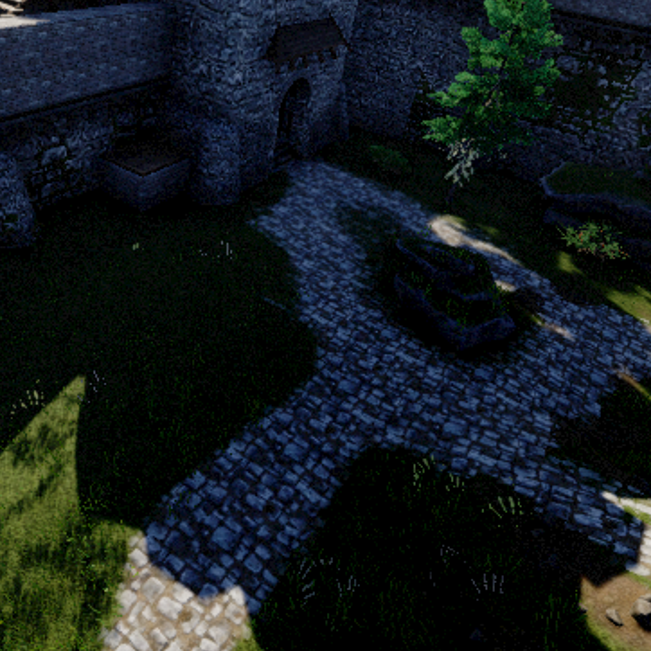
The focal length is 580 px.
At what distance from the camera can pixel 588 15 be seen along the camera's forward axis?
26.8m

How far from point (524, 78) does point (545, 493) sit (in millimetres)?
16100

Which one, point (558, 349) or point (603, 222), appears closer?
point (558, 349)

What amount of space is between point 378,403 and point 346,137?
19950mm

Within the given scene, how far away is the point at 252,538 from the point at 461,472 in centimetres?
488

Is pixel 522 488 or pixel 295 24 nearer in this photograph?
pixel 522 488

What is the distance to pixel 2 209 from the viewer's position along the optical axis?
17.0 metres

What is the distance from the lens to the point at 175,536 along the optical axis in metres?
11.6

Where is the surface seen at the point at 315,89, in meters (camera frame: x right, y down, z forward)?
(-0.55, -11.35, 27.00)

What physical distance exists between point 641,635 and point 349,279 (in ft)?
40.8

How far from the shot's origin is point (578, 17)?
89.0ft

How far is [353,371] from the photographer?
1640cm

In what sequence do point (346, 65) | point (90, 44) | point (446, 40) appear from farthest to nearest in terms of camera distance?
1. point (346, 65)
2. point (446, 40)
3. point (90, 44)

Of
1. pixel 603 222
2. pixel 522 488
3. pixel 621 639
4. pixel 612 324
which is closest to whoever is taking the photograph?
pixel 621 639

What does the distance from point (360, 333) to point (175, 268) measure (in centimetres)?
639

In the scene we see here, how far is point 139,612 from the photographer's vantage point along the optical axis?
10.4 m

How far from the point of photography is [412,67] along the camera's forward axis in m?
31.6

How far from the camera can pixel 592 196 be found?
2570 centimetres

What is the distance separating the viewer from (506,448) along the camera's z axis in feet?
47.0

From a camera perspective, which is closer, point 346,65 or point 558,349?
point 558,349

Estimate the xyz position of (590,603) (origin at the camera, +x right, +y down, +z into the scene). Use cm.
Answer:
(428, 458, 1092)

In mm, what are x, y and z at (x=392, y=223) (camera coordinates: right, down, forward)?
(2652, -4287, 24434)

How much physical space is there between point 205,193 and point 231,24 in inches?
250
